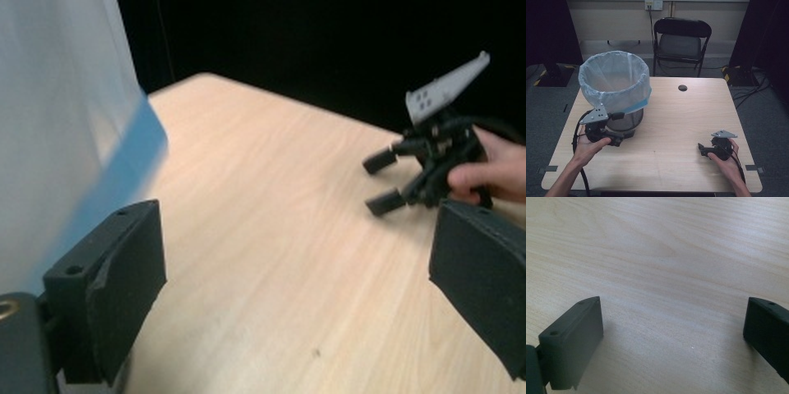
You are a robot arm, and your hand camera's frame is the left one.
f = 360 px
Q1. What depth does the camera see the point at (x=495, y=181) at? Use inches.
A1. That's 13.9 in.

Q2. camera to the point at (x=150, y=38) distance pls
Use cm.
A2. 146.0 cm or so.

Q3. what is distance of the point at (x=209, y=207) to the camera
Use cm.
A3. 41.2 cm from the camera.

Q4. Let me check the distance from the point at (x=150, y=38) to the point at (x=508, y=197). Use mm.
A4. I get 1454 mm.

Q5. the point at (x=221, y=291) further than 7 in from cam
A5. yes

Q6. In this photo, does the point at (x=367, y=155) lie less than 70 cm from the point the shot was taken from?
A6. yes

